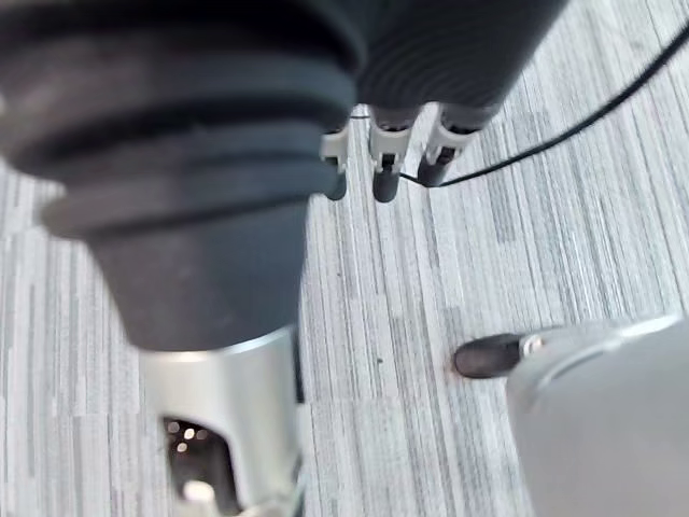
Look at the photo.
Estimate depth: pixel (126, 485). Use mm. No need to be exact. Write numbers in words.
Answer: Seven hundred forty millimetres.
Say how far pixel (280, 336) is from pixel (505, 433). Use mm. No need to be exact. Write numbers in words.
Answer: Five hundred fifty-two millimetres.
Who's farther from the camera here, pixel (92, 467) or pixel (208, 210)?
Answer: Pixel (92, 467).
the camera and pixel (176, 175) less than 140 millimetres apart?
Answer: Yes.
Give me the range from the camera to pixel (280, 336). Use mm. No need to be exact. Write numbers in words.
Answer: Ninety-four millimetres.
